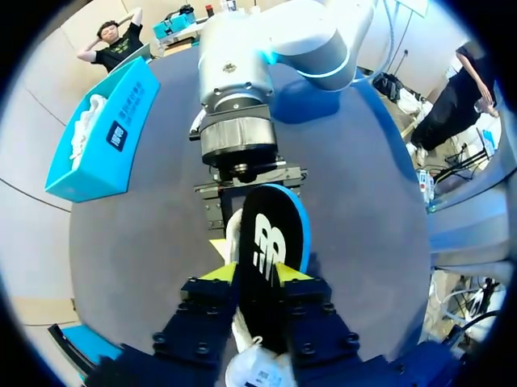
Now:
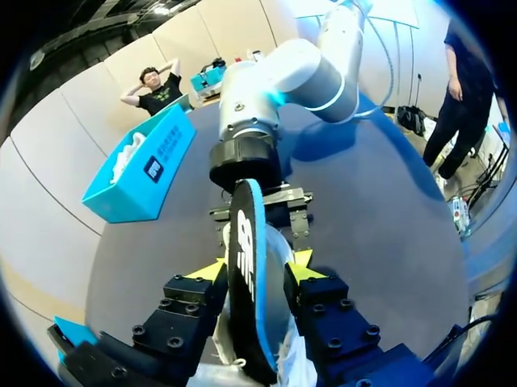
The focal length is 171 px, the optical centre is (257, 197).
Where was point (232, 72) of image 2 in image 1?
[215, 25]
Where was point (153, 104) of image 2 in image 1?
[110, 58]
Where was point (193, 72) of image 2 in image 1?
[156, 20]
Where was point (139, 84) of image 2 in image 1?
[96, 39]
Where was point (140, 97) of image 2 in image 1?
[97, 52]
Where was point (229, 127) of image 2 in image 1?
[216, 91]
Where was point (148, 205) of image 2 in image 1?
[115, 179]
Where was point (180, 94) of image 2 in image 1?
[141, 44]
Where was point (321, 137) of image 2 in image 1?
[304, 98]
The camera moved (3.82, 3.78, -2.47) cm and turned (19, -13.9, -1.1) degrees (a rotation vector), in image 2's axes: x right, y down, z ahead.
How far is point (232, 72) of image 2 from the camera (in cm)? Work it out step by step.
Same point in image 1: (215, 25)
Lens distortion: too large to triangulate
Estimated depth ~ 24.7 cm
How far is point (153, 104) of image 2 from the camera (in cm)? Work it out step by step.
Same point in image 1: (110, 58)
Lens distortion: too large to triangulate
Estimated depth ~ 132.6 cm
